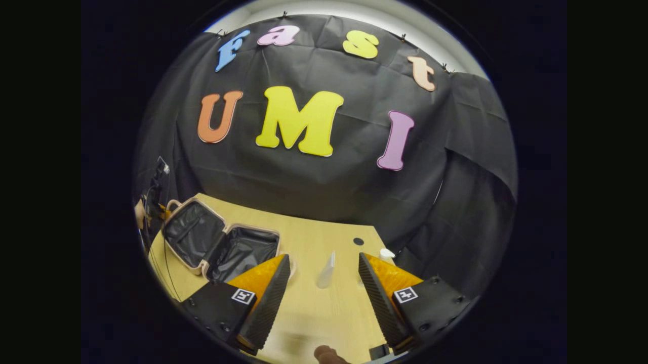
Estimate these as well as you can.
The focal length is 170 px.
For this image, determine the depth of the white tube at (x=326, y=270).
Answer:
About 40.4 cm
What's the camera-distance offset of the spot at pixel (x=384, y=120) beyond the open suitcase at (x=223, y=247)?
Answer:
About 22.3 cm
Could you figure out which of the spot at pixel (x=252, y=289) and the white pump bottle at (x=387, y=254) is farther away?
Answer:
The white pump bottle at (x=387, y=254)
please estimate depth for the spot at pixel (x=437, y=132)
Answer:
About 72.3 cm
Determine whether the spot at pixel (x=335, y=268) or the spot at pixel (x=364, y=228) is closer to the camera.
Answer:
The spot at pixel (x=335, y=268)
What depth does the camera see the spot at pixel (x=428, y=171) at?
Answer:
About 80.4 cm
In this picture, how far from the camera is the spot at pixel (x=231, y=197)?
Answer:
About 77.1 cm
